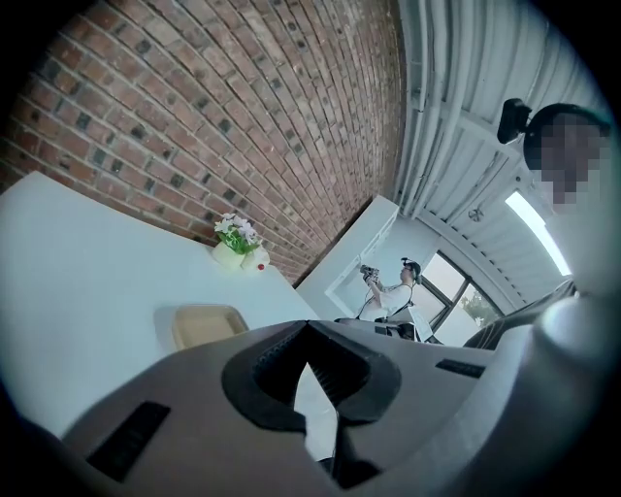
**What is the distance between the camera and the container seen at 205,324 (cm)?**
Looks like 25.8 centimeters.

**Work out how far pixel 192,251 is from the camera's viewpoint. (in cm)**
About 42.3 centimeters.

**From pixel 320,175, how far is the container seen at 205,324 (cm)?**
The distance is about 82.4 centimeters.

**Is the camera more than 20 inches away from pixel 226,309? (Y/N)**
N

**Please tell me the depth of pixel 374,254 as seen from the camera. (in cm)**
Pixel 374,254 sits about 206.6 centimeters away.

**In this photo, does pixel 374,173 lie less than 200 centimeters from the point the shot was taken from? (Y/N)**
Y

